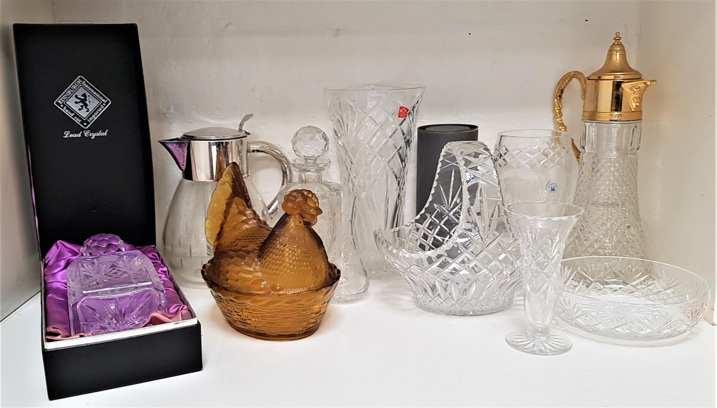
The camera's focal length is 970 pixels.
Input: Could you tell me the width of the black presentation box seen at 96,187?
Output: 143 millimetres
Input: What is the maximum extent of the black presentation box seen at 96,187?
Output: 433 millimetres
Input: Can you estimate how long the tall cut crystal vase seen at 374,157 is?
Output: 242 millimetres
Input: Based on this photo, what's the distance between the tall cut crystal vase seen at 374,157 and the silver plated lid seen at 214,133?
Output: 201 millimetres
Input: How long is the crystal decanter seen at 608,157, measured along its longest visible side?
Output: 272 millimetres
